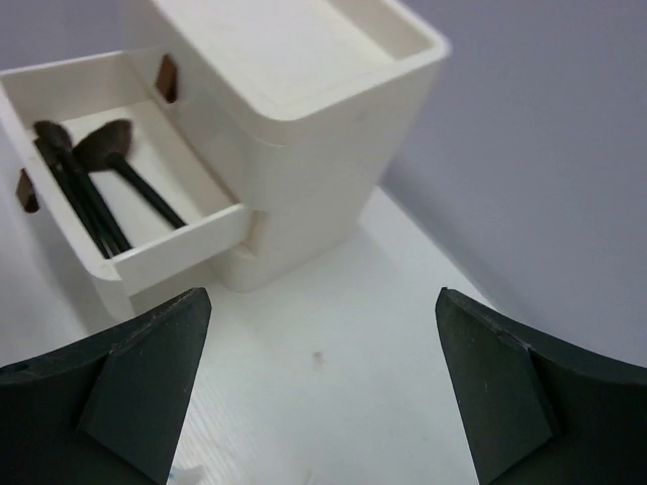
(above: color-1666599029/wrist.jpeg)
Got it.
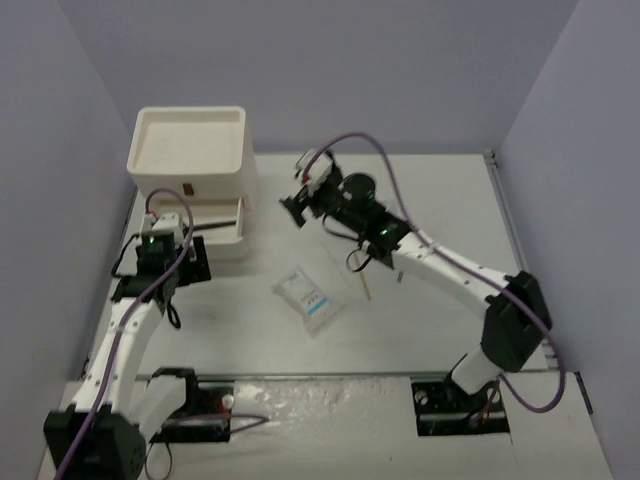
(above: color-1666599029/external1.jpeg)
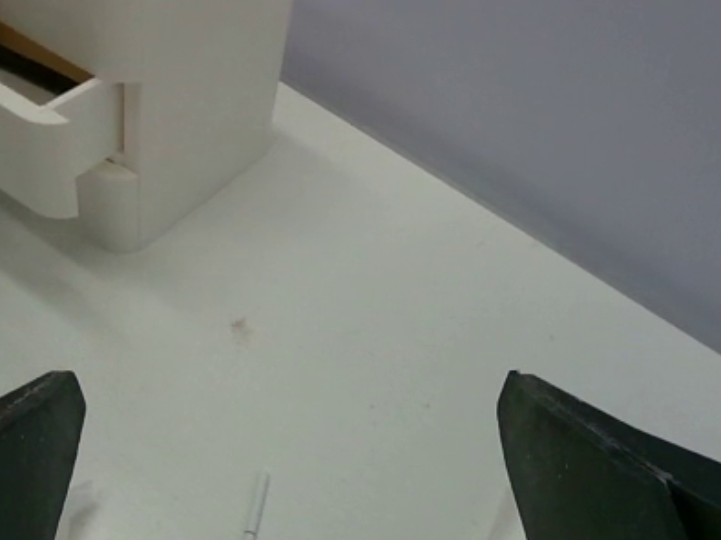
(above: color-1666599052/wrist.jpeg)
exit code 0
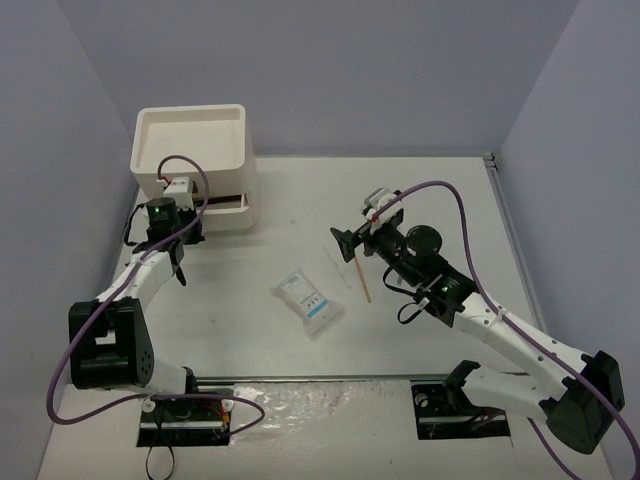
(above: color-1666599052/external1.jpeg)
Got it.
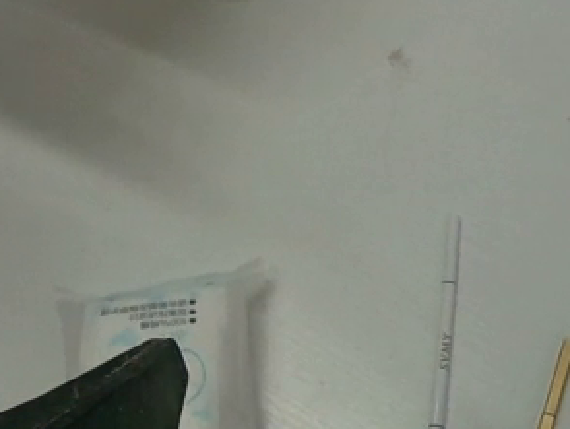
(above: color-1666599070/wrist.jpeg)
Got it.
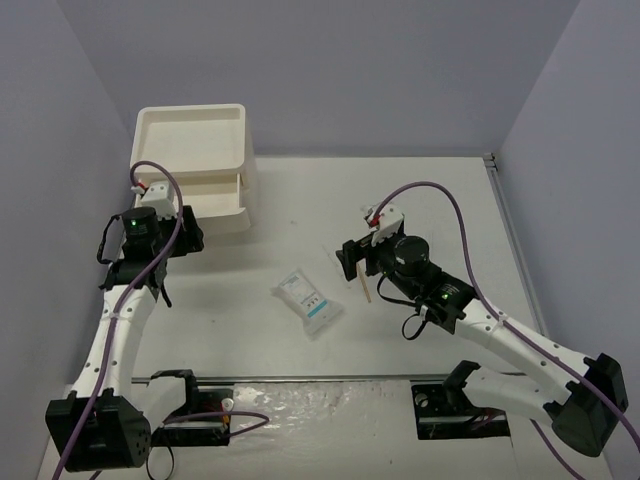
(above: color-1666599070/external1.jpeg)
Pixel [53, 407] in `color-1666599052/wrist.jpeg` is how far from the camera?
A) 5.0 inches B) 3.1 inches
A) 5.0 inches
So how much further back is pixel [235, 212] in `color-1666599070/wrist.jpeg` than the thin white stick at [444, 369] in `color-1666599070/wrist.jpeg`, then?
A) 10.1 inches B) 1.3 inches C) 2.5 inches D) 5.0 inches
C) 2.5 inches
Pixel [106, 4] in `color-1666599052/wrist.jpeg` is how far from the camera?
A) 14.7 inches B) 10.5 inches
A) 14.7 inches
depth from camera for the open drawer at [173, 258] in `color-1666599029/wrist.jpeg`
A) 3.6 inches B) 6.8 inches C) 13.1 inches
C) 13.1 inches
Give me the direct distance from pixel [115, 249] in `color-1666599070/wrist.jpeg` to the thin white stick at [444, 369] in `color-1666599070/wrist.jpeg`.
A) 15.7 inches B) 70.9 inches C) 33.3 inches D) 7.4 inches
D) 7.4 inches
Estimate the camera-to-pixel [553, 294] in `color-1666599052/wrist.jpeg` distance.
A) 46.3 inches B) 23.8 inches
B) 23.8 inches
